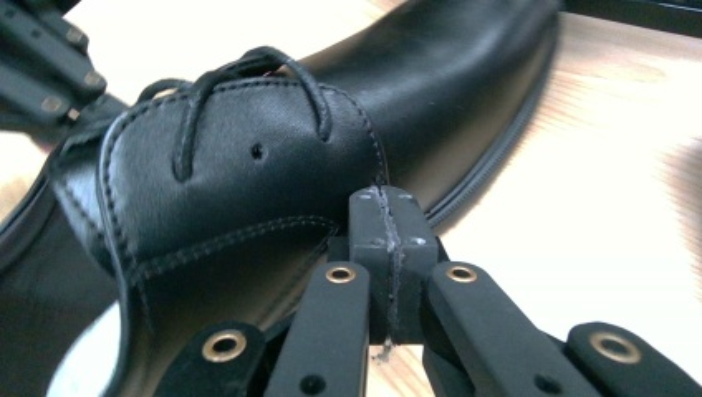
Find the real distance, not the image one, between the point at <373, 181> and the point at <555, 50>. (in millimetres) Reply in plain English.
Close to 136 millimeters.
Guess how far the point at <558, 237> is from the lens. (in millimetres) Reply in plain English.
Depth: 143 millimeters.
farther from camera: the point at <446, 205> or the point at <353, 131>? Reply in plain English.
My answer is the point at <446, 205>.
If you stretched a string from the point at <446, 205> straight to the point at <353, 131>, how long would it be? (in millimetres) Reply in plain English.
I'd say 67 millimeters.
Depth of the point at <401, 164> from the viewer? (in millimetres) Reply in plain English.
It's roughly 113 millimeters from the lens.
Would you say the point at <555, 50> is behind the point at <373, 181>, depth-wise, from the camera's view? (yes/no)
yes
